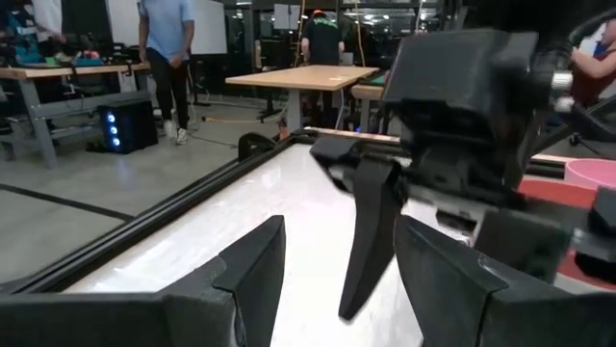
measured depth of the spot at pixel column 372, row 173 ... 18.6 centimeters.
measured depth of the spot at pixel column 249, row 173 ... 63.1 centimeters.
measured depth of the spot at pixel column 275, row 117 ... 368.6 centimeters.
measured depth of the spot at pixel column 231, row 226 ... 45.0 centimeters.
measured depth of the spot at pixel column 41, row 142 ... 226.1 centimeters.
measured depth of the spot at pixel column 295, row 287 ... 33.7 centimeters.
